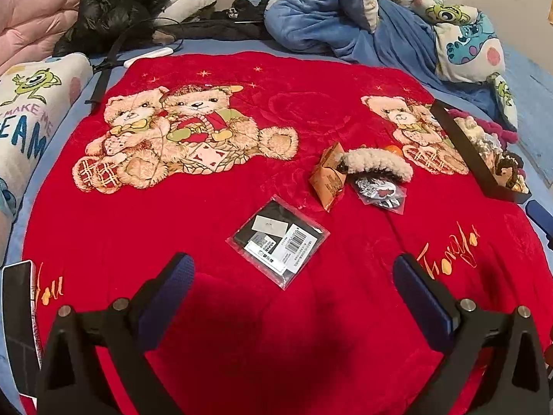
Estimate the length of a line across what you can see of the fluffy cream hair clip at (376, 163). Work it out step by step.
Actual size ≈ 3.2 cm
Edges: (375, 172), (379, 148)
Size in pixels = √((379 − 375)² + (172 − 148)²) = 24 px
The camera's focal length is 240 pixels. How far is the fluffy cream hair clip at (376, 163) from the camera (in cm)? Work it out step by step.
Distance = focal length × actual size / size in pixels = 240 × 3.2 / 24 = 32.0 cm
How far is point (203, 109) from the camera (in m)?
0.380
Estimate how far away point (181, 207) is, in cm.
23.6
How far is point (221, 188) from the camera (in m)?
0.265
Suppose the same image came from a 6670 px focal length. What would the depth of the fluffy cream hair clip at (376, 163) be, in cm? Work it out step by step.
Distance = focal length × actual size / size in pixels = 6670 × 3.2 / 24 = 889.3 cm
